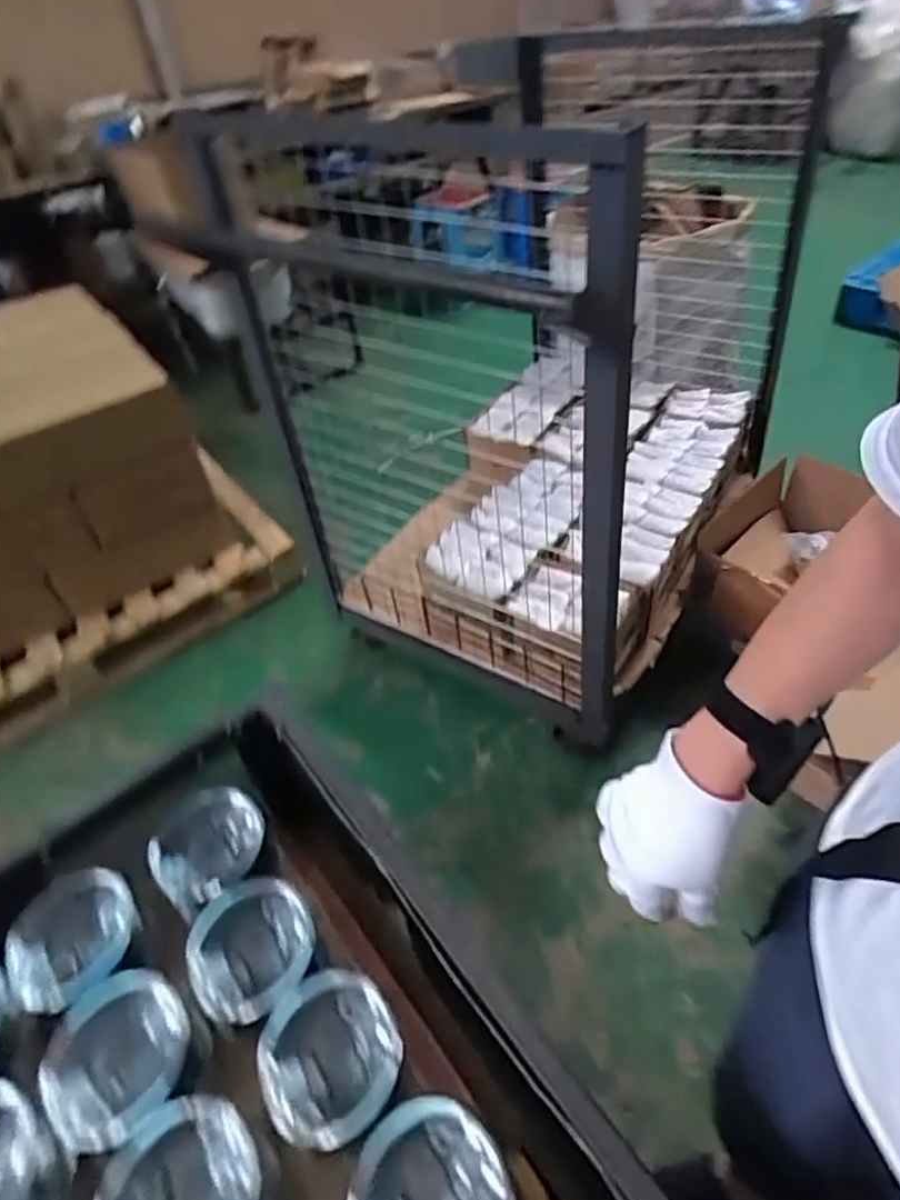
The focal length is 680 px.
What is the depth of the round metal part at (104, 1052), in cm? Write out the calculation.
Opposite edges: (179, 994), (50, 1125)
Real size ≈ 16.2 cm
Apparent size = √((179 − 50)² + (1125 − 994)²) = 184 px
Depth = focal length × real size / apparent size = 680 × 16.2 / 184 = 59.9 cm
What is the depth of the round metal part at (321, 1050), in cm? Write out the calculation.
Opposite edges: (330, 968), (329, 1153)
Real size ≈ 16.2 cm
Apparent size = √((330 − 329)² + (1153 − 968)²) = 185 px
Depth = focal length × real size / apparent size = 680 × 16.2 / 185 = 59.5 cm
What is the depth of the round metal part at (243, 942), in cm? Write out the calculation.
Opposite edges: (251, 879), (251, 1025)
Real size ≈ 14.1 cm
Apparent size = 1025 − 879 = 146 px
Depth = focal length × real size / apparent size = 680 × 14.1 / 146 = 65.7 cm
